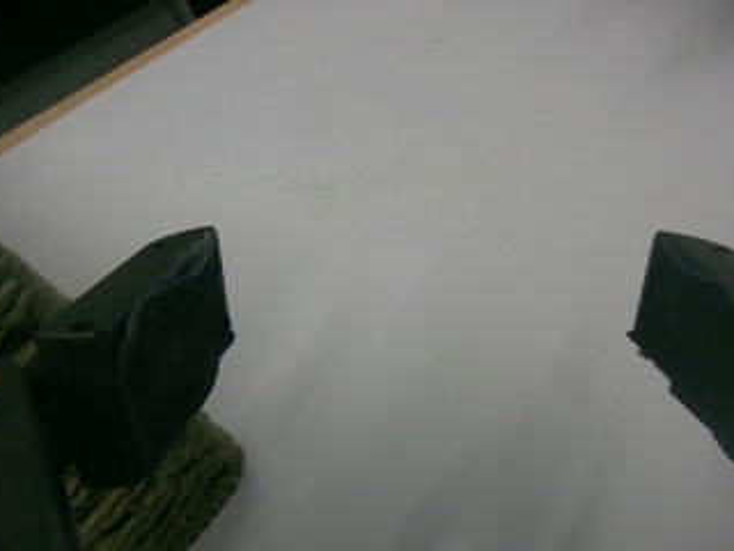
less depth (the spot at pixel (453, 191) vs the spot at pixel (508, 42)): the spot at pixel (453, 191)
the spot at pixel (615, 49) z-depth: 0.257 m
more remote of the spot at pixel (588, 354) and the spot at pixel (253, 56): the spot at pixel (253, 56)
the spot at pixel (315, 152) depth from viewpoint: 0.260 m
